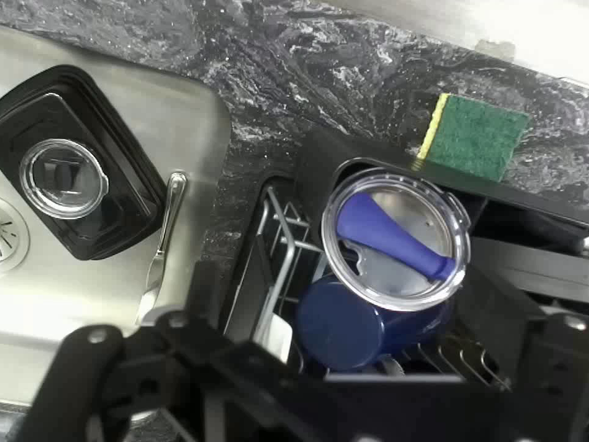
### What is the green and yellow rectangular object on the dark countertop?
It is a scrubbing sponge.

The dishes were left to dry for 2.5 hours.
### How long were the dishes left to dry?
The dishes were left to dry for 2.5 hours.

### what depth is the knife at (169, 224) at
Tell me briefly.
Roughly 55.5 cm.

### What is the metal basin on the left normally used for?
Washing dishes

### I want to know how far the black container at (124, 177) is from the camera. Answer in a sentence.
The black container at (124, 177) sits about 47.9 cm away.

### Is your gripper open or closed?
It looks open.

